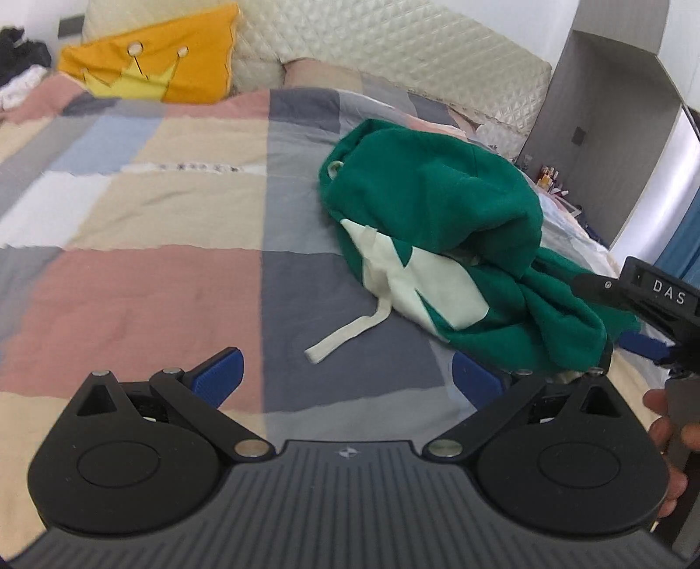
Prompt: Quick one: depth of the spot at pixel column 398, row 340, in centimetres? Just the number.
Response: 33.5

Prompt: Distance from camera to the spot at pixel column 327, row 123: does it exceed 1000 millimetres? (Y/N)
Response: N

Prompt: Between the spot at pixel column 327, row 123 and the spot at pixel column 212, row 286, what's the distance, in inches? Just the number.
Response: 21.6

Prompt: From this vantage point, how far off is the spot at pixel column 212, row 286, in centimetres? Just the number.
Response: 32.5

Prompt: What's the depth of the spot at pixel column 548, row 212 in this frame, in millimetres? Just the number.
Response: 851

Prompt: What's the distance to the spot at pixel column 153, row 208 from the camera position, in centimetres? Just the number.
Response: 39.2

